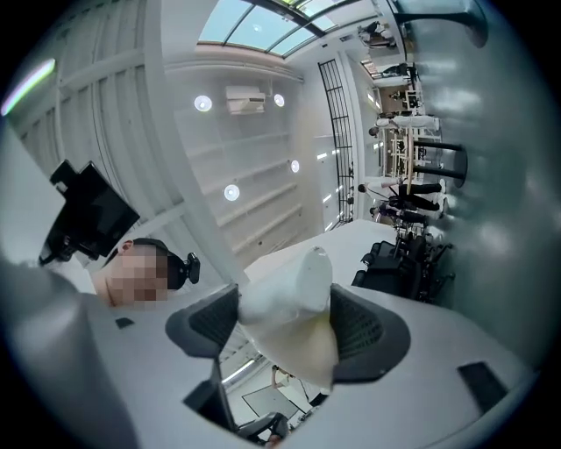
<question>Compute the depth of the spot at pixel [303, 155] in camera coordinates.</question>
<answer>6747 millimeters.</answer>
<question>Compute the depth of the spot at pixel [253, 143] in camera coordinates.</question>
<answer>5163 millimeters.</answer>
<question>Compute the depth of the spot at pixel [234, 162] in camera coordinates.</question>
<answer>4864 millimeters.</answer>
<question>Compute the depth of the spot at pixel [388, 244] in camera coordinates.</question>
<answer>2368 millimeters.</answer>
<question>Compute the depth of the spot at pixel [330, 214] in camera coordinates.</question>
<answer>8416 millimeters.</answer>
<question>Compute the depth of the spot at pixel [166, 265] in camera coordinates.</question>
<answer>303 millimeters.</answer>
